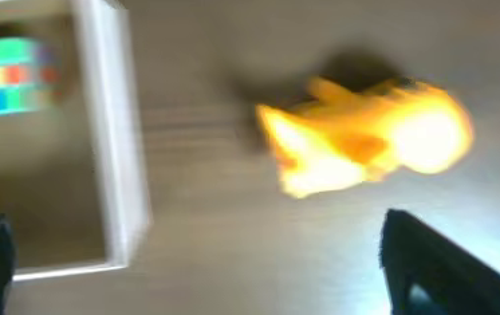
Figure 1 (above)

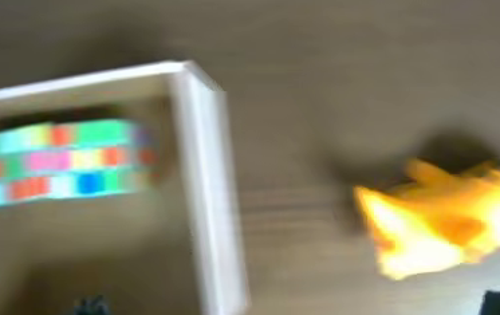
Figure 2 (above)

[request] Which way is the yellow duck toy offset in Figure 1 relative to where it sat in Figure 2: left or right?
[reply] left
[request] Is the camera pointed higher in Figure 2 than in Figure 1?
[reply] yes
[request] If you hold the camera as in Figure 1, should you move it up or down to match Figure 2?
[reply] up
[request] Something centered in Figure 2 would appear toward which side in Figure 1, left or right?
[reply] left
